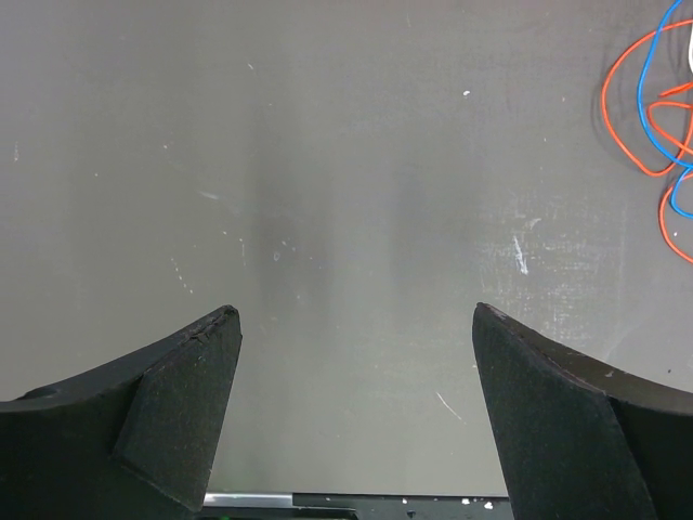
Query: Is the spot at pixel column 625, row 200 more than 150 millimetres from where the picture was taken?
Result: yes
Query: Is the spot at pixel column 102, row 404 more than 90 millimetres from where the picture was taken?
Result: no
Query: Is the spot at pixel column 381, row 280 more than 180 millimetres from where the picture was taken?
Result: yes
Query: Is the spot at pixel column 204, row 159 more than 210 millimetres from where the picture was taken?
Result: yes
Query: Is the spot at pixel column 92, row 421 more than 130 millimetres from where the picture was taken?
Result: no
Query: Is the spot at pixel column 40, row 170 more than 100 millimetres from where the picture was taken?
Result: yes
